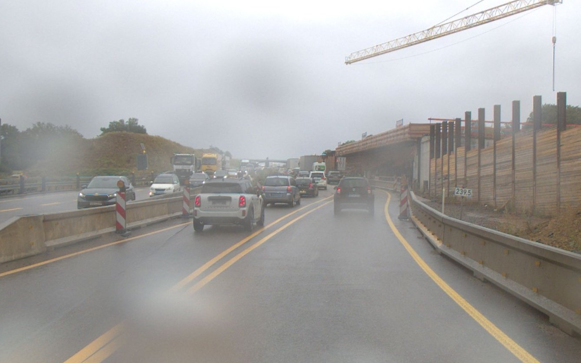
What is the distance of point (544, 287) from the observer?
8.86 metres

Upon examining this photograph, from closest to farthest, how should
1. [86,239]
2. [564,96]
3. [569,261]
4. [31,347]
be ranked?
1. [569,261]
2. [31,347]
3. [86,239]
4. [564,96]

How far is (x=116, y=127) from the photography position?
65.1 feet

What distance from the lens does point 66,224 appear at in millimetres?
16578

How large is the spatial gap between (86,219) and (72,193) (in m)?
2.13

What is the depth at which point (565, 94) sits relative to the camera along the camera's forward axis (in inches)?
1382

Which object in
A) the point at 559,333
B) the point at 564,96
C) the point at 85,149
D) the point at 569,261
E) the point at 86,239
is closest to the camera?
the point at 559,333

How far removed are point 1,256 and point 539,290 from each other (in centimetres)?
953

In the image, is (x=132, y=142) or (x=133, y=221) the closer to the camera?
(x=132, y=142)

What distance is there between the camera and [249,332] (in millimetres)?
7181

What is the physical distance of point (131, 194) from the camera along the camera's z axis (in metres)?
20.0

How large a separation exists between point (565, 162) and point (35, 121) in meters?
29.1

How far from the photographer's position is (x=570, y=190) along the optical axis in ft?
111

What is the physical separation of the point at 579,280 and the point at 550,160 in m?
30.2

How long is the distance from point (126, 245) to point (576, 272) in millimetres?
14430

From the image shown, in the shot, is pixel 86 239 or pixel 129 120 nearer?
pixel 86 239

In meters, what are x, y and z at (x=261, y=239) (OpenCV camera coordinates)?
(-0.77, 1.47, 18.44)

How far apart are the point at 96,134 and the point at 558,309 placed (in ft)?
48.5

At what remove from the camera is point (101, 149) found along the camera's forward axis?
19683 millimetres

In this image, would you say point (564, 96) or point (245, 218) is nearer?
point (245, 218)

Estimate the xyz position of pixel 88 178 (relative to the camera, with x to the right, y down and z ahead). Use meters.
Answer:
(-5.66, -0.09, 19.74)

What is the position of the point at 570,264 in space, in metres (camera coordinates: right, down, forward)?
(3.20, 0.90, 7.92)

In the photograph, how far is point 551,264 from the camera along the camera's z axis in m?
8.77
